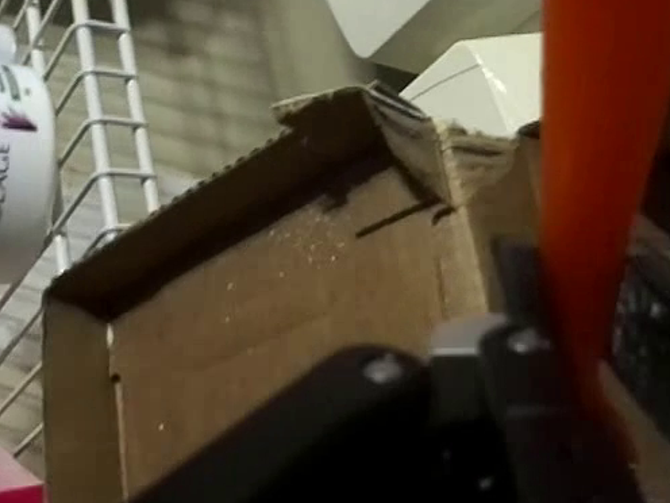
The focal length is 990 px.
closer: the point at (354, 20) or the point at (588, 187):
the point at (588, 187)
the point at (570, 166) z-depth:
5.2 inches
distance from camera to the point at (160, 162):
35.6 inches
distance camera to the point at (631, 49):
4.3 inches
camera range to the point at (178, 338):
13.8 inches
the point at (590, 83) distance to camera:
4.6 inches
